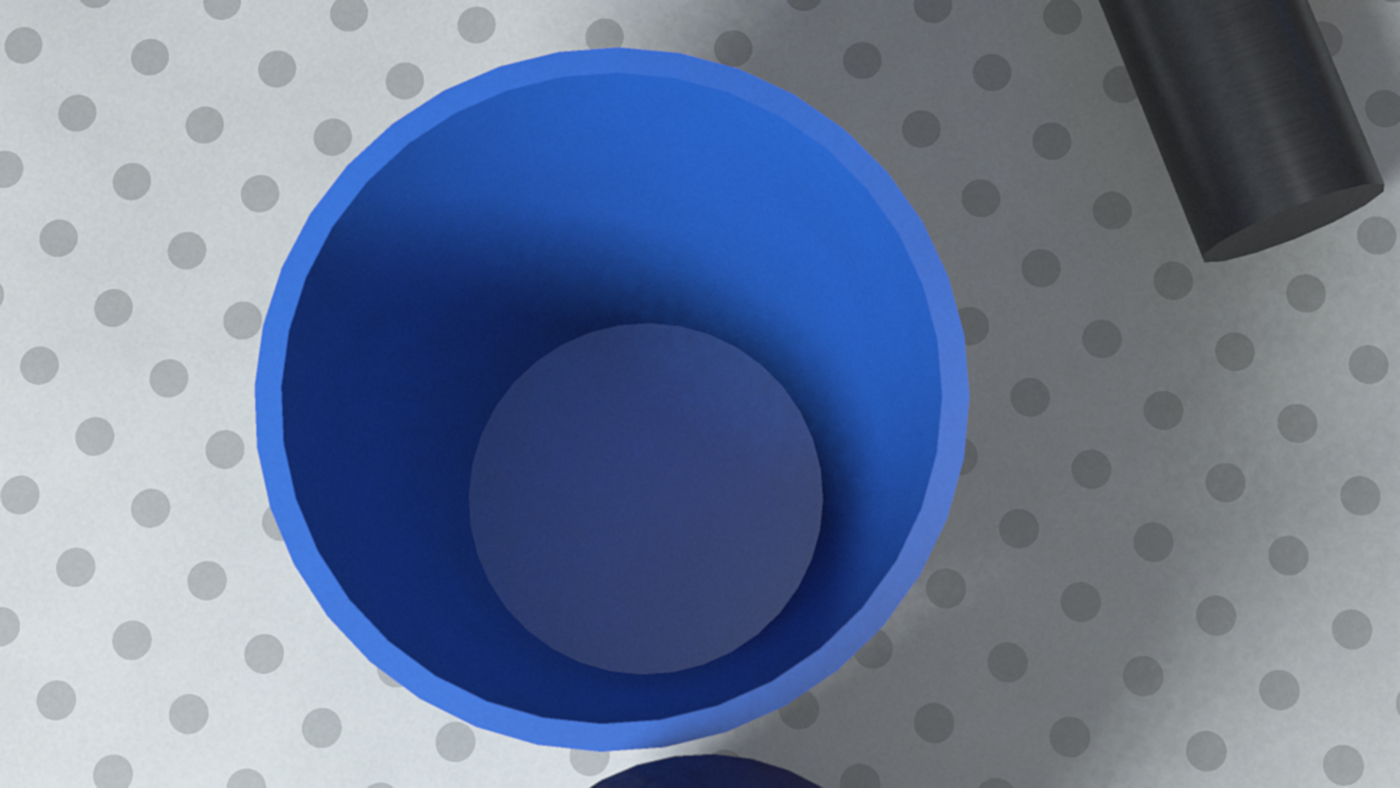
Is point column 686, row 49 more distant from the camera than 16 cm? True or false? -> true
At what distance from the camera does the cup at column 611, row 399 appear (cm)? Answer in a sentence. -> From the look of it, the cup at column 611, row 399 is 38.9 cm from the camera.
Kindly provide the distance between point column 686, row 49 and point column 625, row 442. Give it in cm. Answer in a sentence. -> Between point column 686, row 49 and point column 625, row 442, the distance is 6.0 cm.
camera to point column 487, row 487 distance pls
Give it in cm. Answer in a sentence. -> In this image, the depth of point column 487, row 487 is roughly 38.7 cm.
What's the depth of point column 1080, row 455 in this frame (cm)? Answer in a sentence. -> Point column 1080, row 455 has a depth from the camera of 38.9 cm.
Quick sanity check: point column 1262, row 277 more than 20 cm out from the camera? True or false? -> true
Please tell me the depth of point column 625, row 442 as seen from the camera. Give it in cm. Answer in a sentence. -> The distance between the lens and point column 625, row 442 is 38.8 cm.
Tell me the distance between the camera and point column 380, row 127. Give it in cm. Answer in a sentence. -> The depth at point column 380, row 127 is 40.1 cm.
